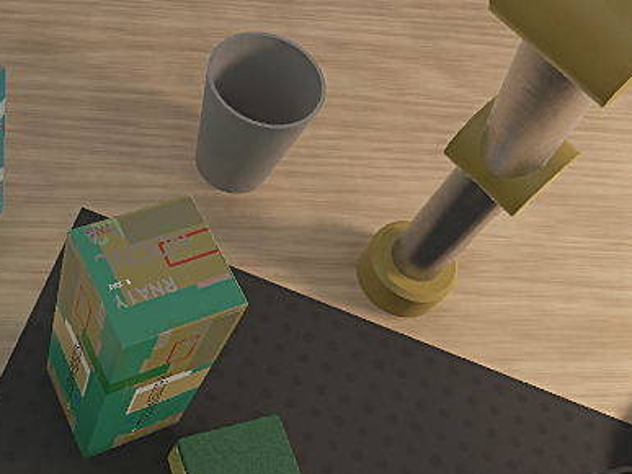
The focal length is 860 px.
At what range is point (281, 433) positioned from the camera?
555 millimetres

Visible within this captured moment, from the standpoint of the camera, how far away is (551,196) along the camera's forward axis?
2.595ft

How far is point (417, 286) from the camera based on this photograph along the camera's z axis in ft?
2.15

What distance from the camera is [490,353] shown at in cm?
68.8

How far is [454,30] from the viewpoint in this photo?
86.2 centimetres

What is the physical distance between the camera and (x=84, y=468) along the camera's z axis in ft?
1.76

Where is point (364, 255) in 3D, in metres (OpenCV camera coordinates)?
(0.035, 0.014, 0.671)

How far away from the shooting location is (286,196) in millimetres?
701

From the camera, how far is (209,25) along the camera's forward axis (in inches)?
30.29

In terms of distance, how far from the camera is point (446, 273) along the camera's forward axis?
66.8 centimetres
